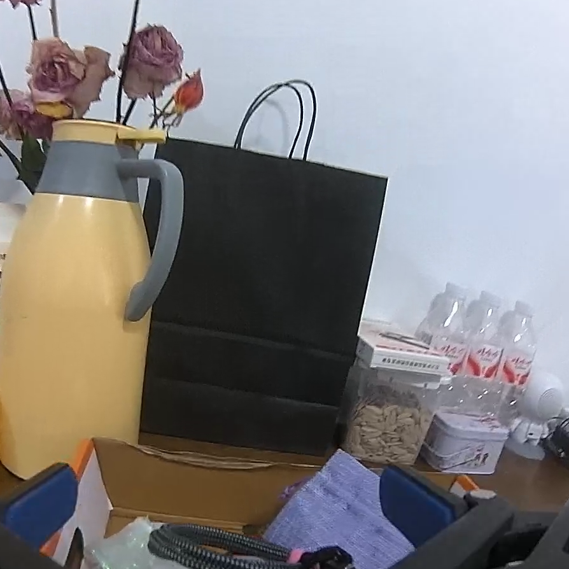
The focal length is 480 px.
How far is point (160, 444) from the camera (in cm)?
52.3
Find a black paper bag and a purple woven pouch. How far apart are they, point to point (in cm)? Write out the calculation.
Black paper bag: at (259, 313), depth ≈ 51.5 cm
Purple woven pouch: at (335, 517), depth ≈ 28.4 cm
Difference across the image ≈ 15.0 cm
Depth difference = 51.5 - 28.4 = 23.1 cm
Straight-line distance = sqrt(difference across the image^2 + depth difference^2) = sqrt(15.0^2 + 23.1^2) = 27.5 cm
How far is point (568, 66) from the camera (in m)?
0.520
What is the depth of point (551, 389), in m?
0.605
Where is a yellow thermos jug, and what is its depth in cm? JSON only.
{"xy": [74, 332], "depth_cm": 36.0}
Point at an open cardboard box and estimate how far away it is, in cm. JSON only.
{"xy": [169, 487], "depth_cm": 37.0}
